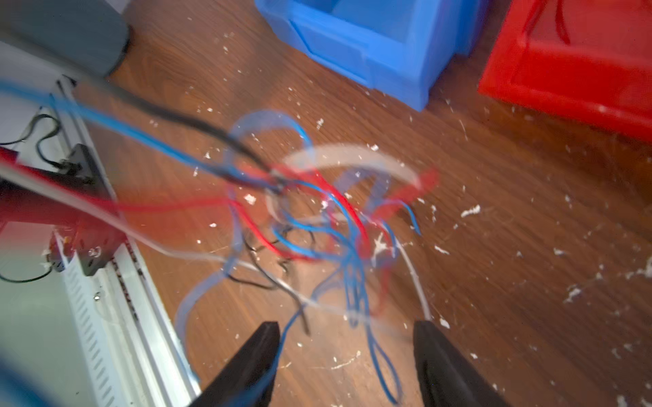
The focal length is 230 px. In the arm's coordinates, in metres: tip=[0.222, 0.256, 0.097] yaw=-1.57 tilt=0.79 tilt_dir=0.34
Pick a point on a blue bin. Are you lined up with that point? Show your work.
Blue bin: pixel (388, 43)
Going straight down, the gripper lands at: (371, 309)
Error right in the picture: about 0.026 m
Error up in the picture: about 0.150 m
Picture right, in the arm's axes = (cos(yaw), sin(yaw)) = (cos(-1.57), sin(-1.57)) = (0.001, -1.000)
Picture up, in the arm's axes = (-sin(yaw), cos(yaw)) = (1.000, 0.001)
Move = error right * picture right + error up * picture up = 0.026 * (0.001, -1.000) + 0.150 * (1.000, 0.001) = (0.150, -0.026) m
Target = tip + move = (0.222, 0.256) + (0.150, -0.026) = (0.372, 0.230) m
Distance to move = sqrt(0.150^2 + (-0.026)^2) = 0.152 m
Lined up (within 0.02 m)? 0.152 >= 0.02, so no
